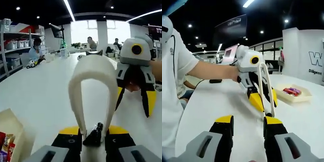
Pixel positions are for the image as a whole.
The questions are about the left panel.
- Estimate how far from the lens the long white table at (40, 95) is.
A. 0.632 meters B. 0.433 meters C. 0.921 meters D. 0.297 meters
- D.
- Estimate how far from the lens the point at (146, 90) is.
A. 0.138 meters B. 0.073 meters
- A.
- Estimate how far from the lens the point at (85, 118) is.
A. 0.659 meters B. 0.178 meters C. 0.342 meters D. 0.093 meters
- B.
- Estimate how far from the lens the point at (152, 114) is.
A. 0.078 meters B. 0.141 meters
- B.
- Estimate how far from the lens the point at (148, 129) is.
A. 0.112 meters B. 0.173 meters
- A.
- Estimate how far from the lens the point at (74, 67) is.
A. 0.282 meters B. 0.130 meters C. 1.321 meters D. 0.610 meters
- D.
